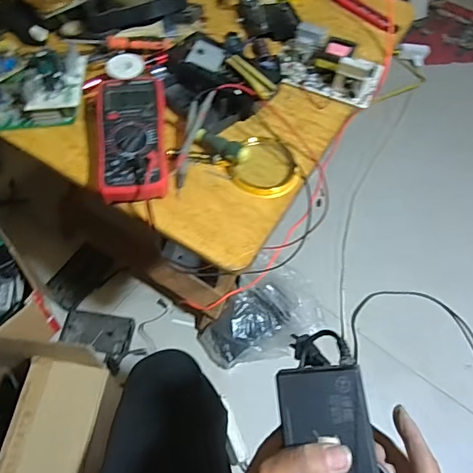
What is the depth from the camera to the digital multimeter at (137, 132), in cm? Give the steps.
Opposite edges: (127, 80), (134, 202)
Real size parallel to the image plane ≈ 16.3 cm
Size in pixels = sqrt((134 - 127)^2 + (202 - 80)^2) = 122 px
Focal length ≈ 450 px
Distance = focal length * real size / size in pixels = 450 * 16.3 / 122 = 60.1 cm
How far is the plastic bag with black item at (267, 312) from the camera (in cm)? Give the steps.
Opposite edges: (209, 357), (310, 292)
Real size parallel to the image plane ≈ 26.6 cm
Size in pixels = sqrt((310 - 209)^2 + (357 - 292)^2) = 120 px
Distance = focal length * real size / size in pixels = 450 * 26.6 / 120 = 99.8 cm
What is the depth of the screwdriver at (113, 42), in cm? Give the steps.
Opposite edges: (67, 41), (173, 44)
Real size parallel to the image plane ≈ 17.0 cm
Size in pixels = sqrt((173 - 67)^2 + (44 - 41)^2) = 106 px
Distance = focal length * real size / size in pixels = 450 * 17.0 / 106 = 72.2 cm
